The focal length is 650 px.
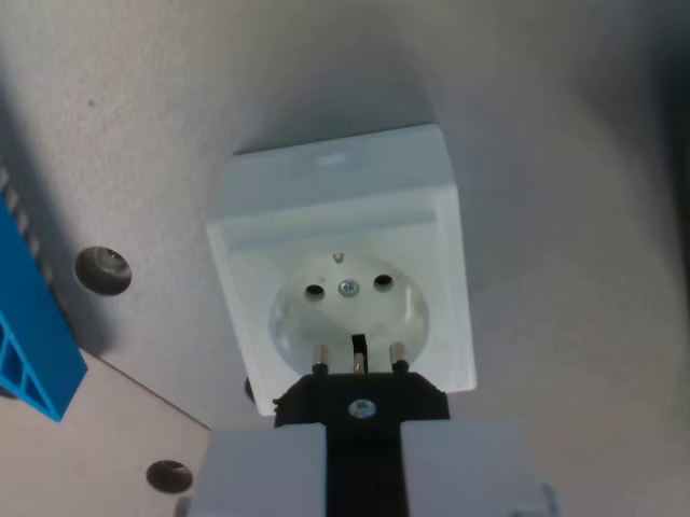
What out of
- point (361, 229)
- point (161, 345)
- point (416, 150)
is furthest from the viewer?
point (161, 345)

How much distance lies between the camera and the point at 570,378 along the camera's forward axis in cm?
23.1

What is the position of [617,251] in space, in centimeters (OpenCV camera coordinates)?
(8.3, -0.2, 20.8)

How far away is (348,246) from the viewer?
15.4 cm

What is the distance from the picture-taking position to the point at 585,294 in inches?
8.47

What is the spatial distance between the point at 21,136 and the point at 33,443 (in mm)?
118

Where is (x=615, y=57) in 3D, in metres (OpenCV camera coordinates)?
(0.071, -0.054, 0.181)

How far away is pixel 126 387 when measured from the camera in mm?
234

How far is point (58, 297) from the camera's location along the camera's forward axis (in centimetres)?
21.7

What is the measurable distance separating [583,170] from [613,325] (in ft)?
0.19

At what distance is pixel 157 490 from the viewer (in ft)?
0.84

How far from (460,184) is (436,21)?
0.152 feet

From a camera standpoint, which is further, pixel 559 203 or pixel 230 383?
pixel 230 383

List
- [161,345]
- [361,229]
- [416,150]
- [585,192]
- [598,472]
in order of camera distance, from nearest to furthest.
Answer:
1. [361,229]
2. [416,150]
3. [585,192]
4. [161,345]
5. [598,472]

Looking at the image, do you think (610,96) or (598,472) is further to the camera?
(598,472)

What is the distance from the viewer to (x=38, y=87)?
18.6cm

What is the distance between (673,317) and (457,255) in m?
0.10

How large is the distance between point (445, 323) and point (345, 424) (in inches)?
2.28

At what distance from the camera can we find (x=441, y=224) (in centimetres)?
15.2

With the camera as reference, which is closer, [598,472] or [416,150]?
[416,150]

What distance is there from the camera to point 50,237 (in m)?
0.21

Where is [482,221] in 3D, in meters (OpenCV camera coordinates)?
(0.041, -0.012, 0.203)

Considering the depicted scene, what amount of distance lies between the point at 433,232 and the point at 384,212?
12 millimetres
